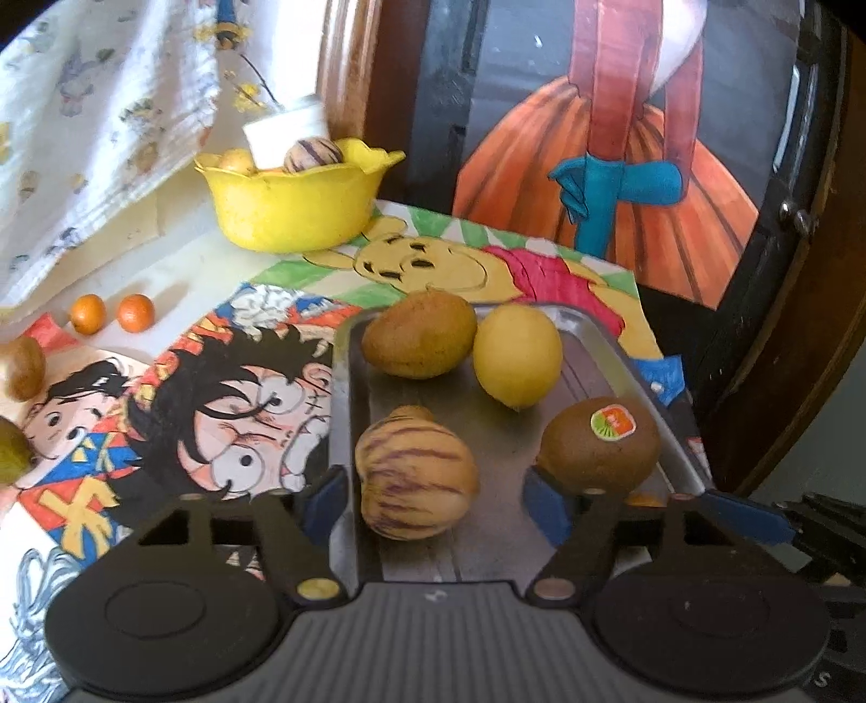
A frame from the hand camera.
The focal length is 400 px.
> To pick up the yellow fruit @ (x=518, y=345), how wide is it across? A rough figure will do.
52 mm, roughly.
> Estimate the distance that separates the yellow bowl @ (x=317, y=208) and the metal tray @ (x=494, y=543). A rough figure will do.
approx 306 mm
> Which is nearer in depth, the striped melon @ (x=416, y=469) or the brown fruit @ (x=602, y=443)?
the striped melon
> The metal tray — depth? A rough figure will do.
176 mm.
